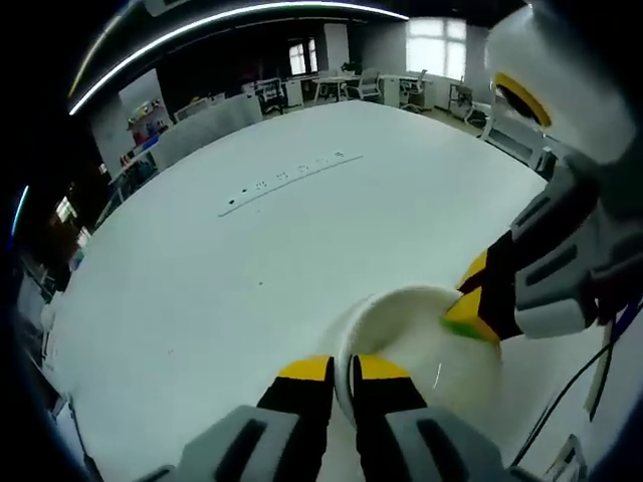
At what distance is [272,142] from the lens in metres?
0.502

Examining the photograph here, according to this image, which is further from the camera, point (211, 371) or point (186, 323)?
point (186, 323)

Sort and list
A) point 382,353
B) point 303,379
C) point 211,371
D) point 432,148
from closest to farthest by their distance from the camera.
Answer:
1. point 303,379
2. point 382,353
3. point 211,371
4. point 432,148

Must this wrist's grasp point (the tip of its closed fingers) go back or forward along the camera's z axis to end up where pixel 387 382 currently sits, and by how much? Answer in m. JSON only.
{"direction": "back", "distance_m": 0.047}

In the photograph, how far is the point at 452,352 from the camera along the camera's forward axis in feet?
0.381

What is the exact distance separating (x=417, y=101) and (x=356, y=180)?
4737 millimetres

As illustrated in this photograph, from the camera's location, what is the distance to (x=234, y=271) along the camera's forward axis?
239 mm

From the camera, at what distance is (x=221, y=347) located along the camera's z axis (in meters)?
0.181

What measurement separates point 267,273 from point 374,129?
0.500 meters

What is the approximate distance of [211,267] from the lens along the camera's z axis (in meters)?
0.247

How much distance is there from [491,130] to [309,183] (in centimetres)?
164.6

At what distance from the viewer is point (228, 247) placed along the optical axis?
266mm

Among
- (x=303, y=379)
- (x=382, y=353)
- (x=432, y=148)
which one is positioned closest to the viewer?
(x=303, y=379)

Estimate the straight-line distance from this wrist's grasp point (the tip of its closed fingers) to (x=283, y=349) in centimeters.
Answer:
7.8

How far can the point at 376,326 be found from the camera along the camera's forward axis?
121mm

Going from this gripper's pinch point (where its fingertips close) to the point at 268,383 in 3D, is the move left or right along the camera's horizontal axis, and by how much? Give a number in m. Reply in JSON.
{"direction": "left", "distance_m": 0.058}

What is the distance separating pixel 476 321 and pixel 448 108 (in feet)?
17.337

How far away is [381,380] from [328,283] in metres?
0.145

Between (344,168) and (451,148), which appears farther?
(451,148)

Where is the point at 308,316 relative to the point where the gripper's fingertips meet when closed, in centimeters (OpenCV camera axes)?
(-2.5, 0.3, 7.4)

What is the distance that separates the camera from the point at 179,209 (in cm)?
35.6

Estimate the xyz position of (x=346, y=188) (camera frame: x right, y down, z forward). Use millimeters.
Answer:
(14, -114, 320)

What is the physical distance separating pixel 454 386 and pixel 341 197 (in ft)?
0.908

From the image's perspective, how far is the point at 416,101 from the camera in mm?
3352

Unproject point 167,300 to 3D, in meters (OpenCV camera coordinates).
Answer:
(-0.233, 0.055, 0.219)

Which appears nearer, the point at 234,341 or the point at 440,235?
the point at 234,341

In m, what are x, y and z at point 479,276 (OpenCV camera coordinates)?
(0.088, 0.010, 0.110)
